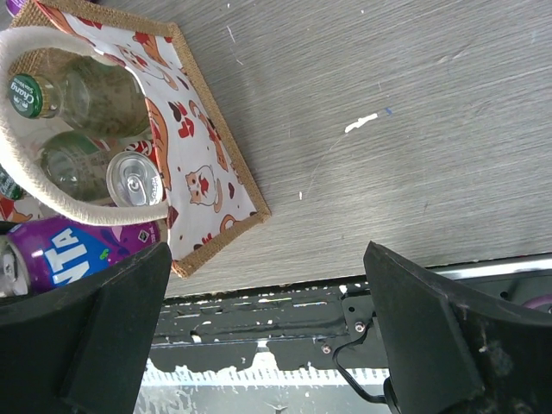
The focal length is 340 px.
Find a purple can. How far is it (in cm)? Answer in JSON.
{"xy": [58, 250], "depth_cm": 23.9}
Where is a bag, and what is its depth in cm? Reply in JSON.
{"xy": [194, 144], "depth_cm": 26.2}
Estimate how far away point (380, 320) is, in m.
0.130
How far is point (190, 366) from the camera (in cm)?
46.5
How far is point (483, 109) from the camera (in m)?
0.278
